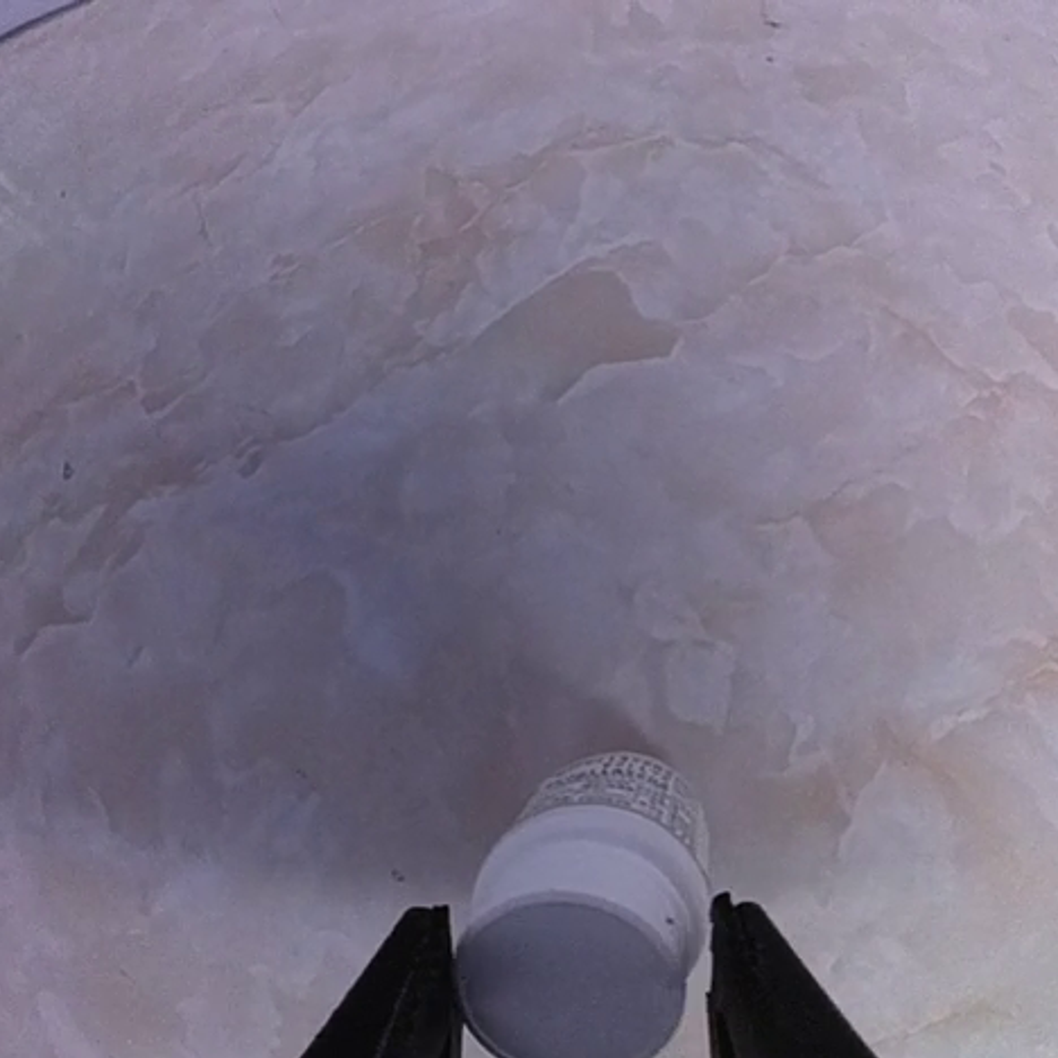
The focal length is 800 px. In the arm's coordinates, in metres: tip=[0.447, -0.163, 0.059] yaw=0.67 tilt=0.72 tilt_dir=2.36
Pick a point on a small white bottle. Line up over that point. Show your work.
Small white bottle: at (579, 973)
Spot straight below the gripper: (582, 939)
Offset right in the image ≈ 0.002 m
Offset up in the image ≈ -0.001 m
Image right, in the arm's axes = (cos(yaw), sin(yaw)) = (cos(0.67), sin(0.67)) = (0.784, 0.621)
Image up, in the arm's axes = (-sin(yaw), cos(yaw)) = (-0.621, 0.784)
Move = offset right × image right + offset up × image up = 0.002 × (0.784, 0.621) + (-0.001) × (-0.621, 0.784) = (0.002, 0.000) m
Target = tip + move = (0.447, -0.163) + (0.002, 0.000) = (0.449, -0.163) m
Length of the move = √(0.002² + 0.000²) = 0.002 m
Lined up to begin with (within 0.02 m)? 0.002 < 0.02, so yes
